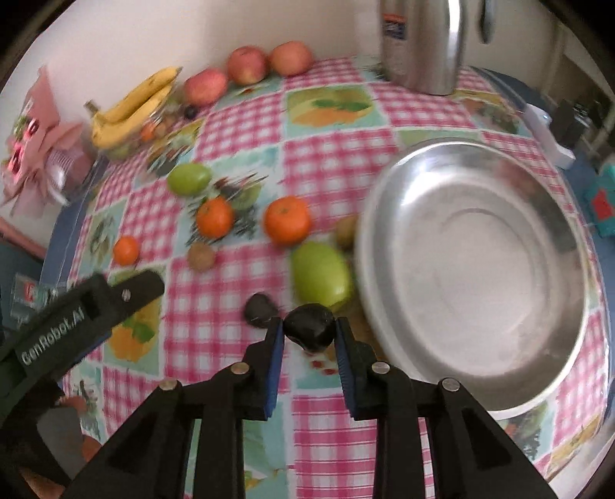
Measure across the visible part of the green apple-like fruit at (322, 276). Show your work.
Real size ≈ 3.8 cm
Edge pixels: (291, 276), (351, 276)
Apparent size = 351 - 291 = 60 px
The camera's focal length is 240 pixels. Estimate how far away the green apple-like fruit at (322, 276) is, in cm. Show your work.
Depth = focal length × real size / apparent size = 240 × 3.8 / 60 = 15.2 cm
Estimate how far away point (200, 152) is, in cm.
26.2
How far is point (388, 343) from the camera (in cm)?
12.3
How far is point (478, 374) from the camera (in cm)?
12.7
